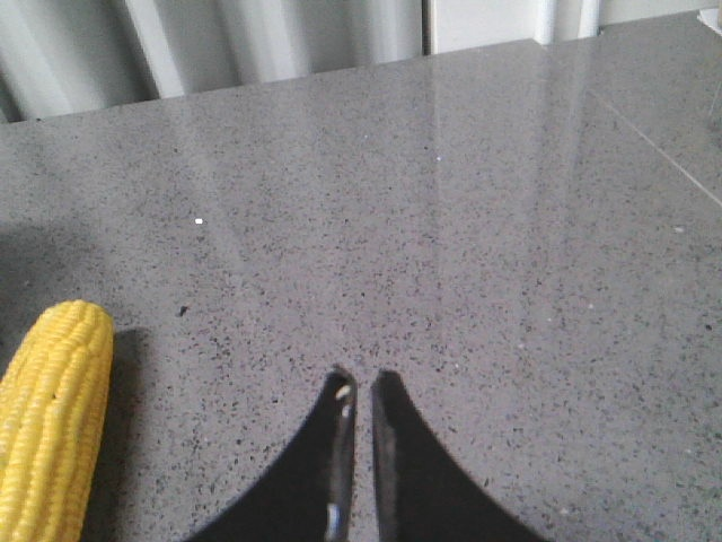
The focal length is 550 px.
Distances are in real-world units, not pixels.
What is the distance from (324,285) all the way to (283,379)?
74 millimetres

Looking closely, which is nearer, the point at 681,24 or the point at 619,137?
the point at 619,137

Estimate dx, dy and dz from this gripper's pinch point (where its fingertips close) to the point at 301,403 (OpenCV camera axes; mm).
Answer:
(-33, 41, 160)

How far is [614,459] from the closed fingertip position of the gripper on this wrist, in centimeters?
17.0

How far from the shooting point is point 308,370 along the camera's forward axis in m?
0.293

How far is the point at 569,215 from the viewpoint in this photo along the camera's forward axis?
0.374 m

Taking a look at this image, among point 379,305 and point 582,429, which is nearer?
point 582,429

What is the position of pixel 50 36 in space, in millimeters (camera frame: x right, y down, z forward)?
(-315, -222, 557)

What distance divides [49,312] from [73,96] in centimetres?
39.6

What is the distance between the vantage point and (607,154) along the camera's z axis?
16.84 inches

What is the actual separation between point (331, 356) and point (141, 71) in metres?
0.479

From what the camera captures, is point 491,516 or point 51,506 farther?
point 51,506

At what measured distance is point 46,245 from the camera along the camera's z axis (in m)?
0.410

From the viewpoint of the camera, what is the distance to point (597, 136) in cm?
45.1

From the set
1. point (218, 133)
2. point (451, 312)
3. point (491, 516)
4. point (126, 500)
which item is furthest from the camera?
point (218, 133)

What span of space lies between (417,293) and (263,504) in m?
0.266

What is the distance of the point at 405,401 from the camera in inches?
3.84

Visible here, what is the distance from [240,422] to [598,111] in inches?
15.62

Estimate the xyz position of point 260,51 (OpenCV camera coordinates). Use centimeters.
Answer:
(-11.8, -23.2, 62.0)

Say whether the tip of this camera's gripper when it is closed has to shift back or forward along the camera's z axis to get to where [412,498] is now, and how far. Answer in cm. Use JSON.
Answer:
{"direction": "back", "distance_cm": 4.8}

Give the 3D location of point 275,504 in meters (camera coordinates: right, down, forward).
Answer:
(-0.011, 0.030, 0.068)

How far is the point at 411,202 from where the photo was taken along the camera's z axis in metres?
0.404

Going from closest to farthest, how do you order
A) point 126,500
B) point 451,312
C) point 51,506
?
point 51,506 < point 126,500 < point 451,312

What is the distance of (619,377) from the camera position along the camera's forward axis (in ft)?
0.888

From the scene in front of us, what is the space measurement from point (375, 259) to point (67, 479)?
0.205 meters

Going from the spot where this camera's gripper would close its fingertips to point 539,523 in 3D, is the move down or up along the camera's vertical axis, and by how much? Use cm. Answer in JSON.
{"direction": "down", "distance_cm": 7.3}

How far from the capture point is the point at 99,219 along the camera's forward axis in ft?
1.411
